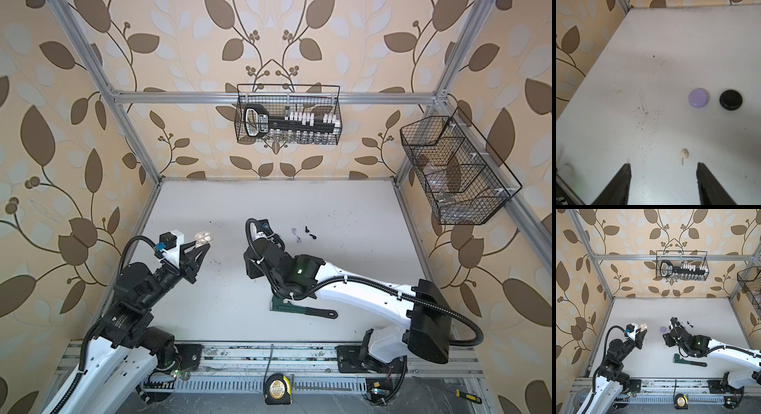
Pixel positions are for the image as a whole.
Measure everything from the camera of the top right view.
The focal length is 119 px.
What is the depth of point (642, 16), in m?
0.560
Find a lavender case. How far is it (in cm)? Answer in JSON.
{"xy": [698, 98], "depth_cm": 30.5}
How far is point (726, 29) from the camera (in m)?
0.389
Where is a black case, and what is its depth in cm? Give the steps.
Position in the image: (731, 99)
Opposite edges: (731, 89), (731, 110)
Size in the image = 110 − 89 = 21 px
True size ≈ 4.9 cm
Distance from the camera = focal length × true size / size in the image = 119 × 4.9 / 21 = 27.8 cm
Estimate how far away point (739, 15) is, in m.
0.398
